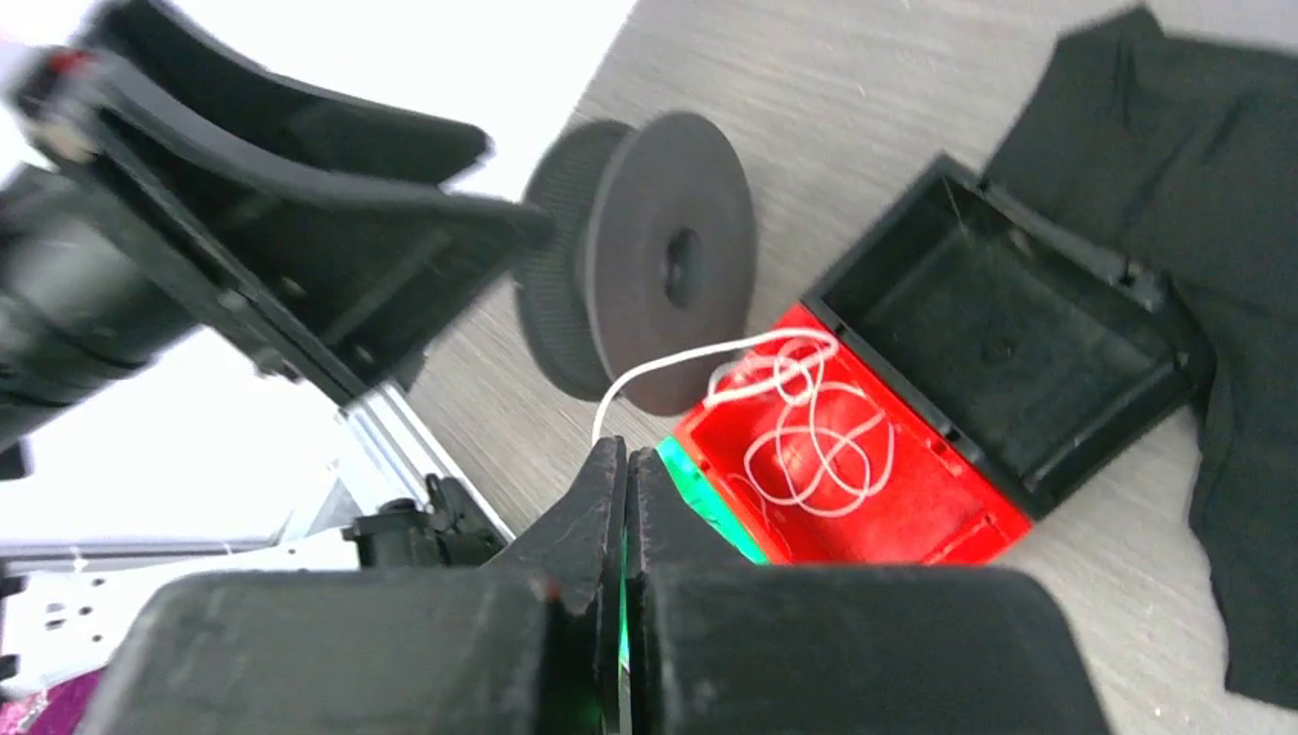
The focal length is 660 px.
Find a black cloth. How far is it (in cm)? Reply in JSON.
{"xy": [1147, 153], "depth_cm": 38.0}
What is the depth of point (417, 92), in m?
0.655
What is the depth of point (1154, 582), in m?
0.358
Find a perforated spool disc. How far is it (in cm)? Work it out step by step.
Location: (547, 294)
Endpoints: (557, 387), (579, 127)
Span in pixels = √((579 - 557)² + (387 - 127)²) = 261 px
Actual span ≈ 16.9 cm
Distance = focal length × actual span / span in pixels = 660 × 16.9 / 261 = 42.7 cm
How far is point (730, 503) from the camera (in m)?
0.416
